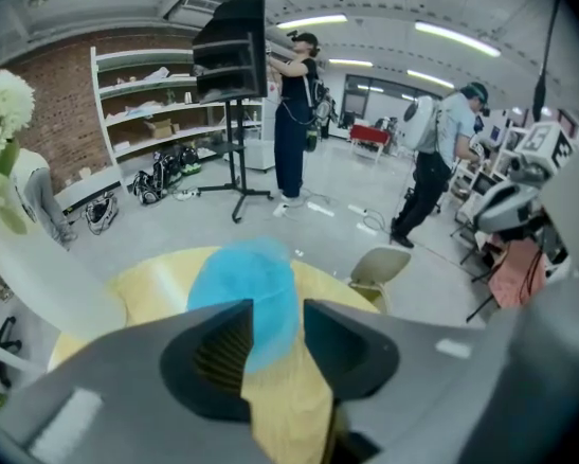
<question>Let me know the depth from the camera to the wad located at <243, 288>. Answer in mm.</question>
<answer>about 162 mm</answer>
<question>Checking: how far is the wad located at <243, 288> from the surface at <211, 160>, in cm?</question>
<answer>about 310.2 cm</answer>
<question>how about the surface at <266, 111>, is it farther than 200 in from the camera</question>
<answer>no</answer>
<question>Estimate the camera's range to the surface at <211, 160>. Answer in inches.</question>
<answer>about 101.1 in</answer>
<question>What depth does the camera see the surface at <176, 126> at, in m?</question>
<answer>about 1.797 m</answer>
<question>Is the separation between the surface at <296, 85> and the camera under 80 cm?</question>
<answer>no</answer>
